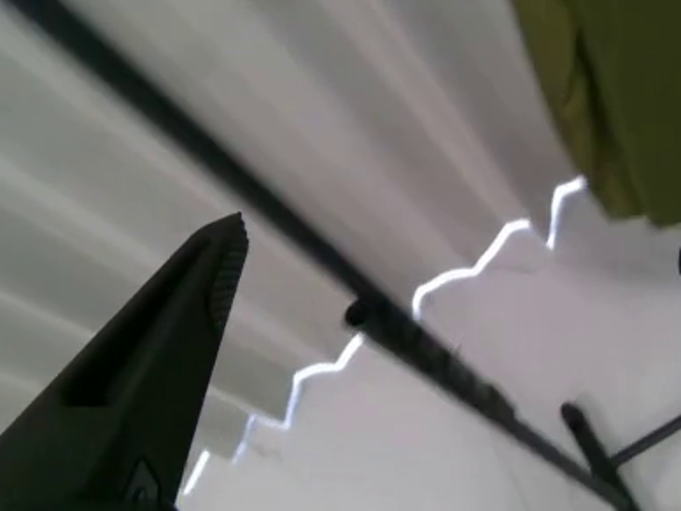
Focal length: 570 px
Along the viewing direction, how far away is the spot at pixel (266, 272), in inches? Close to 48.6 in.
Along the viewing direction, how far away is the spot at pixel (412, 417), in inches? Close to 49.5 in.
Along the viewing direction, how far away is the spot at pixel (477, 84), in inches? Close to 40.6 in.
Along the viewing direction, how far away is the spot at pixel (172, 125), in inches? Close to 12.9 in.
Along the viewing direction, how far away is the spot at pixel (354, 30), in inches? Close to 37.1 in.
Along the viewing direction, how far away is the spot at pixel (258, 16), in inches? Close to 35.3 in.
